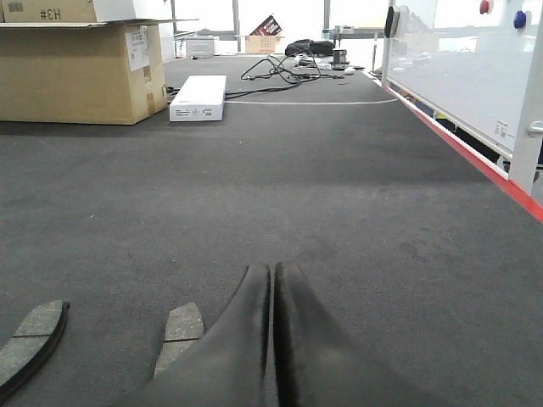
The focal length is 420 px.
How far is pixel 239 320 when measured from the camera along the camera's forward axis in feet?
0.279

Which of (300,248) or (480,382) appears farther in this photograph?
(300,248)

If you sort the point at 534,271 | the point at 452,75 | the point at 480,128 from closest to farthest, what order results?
the point at 534,271 < the point at 480,128 < the point at 452,75

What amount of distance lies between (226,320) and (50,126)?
3.912 feet

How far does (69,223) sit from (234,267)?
0.860 feet

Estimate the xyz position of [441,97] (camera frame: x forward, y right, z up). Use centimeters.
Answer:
(111.8, 45.4, 24.2)

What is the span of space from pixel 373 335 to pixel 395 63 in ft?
4.759

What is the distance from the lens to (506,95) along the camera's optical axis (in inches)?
30.81

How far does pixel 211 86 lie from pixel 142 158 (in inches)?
24.90

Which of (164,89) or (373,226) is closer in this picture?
(373,226)

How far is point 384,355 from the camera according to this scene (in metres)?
0.352

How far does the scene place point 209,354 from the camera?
0.073 meters

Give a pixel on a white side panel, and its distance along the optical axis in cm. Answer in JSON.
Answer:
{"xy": [458, 75], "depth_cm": 102.0}

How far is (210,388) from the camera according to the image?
6.2cm

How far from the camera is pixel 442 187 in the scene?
2.273 ft

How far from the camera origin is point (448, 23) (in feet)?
3.636

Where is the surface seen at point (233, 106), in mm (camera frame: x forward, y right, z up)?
(1366, -119, 269)

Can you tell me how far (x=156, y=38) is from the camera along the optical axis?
4.032ft
